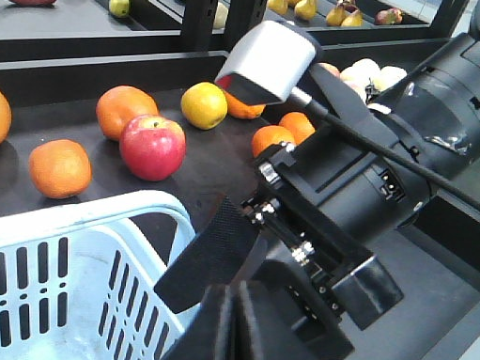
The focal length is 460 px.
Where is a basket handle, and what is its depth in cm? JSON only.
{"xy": [56, 220], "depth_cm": 24.2}
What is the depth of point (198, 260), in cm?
26.1
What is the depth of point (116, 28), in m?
1.142
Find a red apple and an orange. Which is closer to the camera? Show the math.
Red apple: at (153, 140), depth ≈ 64.0 cm
Orange: at (59, 162), depth ≈ 57.3 cm
Depths: 57.3 < 64.0
Closer to the camera: orange
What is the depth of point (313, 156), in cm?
22.2
